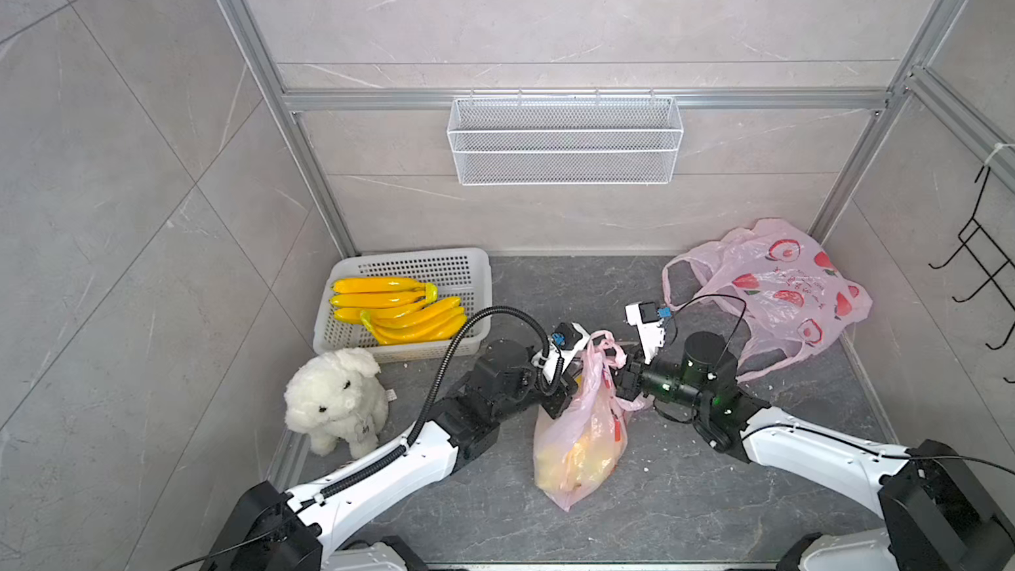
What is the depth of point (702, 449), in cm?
90.9
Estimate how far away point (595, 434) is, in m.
0.772
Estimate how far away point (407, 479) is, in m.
0.509
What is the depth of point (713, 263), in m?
1.138
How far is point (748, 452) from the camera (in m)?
0.614
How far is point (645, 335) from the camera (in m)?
0.714
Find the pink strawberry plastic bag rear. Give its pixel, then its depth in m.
(788, 294), 1.041 m
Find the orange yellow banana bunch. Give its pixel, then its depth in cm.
(395, 311), 106.9 cm
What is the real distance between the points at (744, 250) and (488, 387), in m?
0.760
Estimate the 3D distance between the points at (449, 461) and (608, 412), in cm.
30.7
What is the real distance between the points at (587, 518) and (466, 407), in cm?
35.0
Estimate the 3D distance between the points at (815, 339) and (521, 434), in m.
0.638
